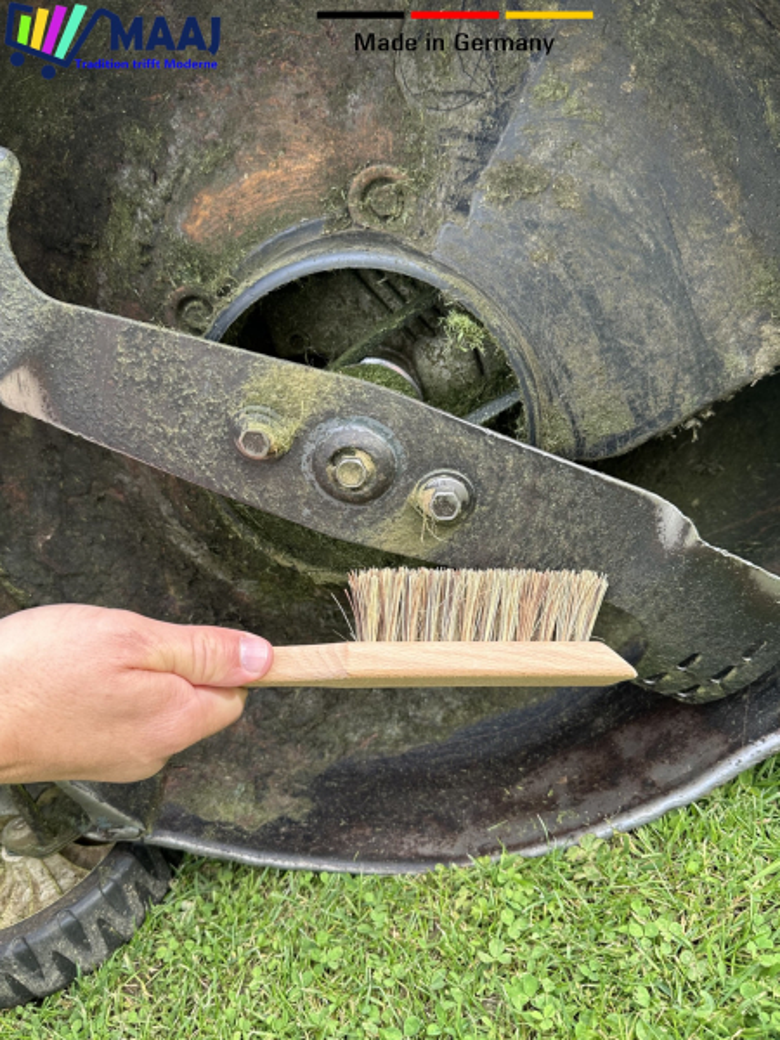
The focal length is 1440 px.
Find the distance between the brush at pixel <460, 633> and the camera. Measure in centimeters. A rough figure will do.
73 cm
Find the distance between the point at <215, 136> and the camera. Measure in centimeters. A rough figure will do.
75 cm
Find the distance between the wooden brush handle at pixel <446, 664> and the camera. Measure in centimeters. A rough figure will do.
71 cm
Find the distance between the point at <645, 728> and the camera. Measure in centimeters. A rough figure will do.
84 cm
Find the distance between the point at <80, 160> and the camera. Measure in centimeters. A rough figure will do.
76 cm
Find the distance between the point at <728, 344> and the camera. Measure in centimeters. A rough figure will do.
73 cm
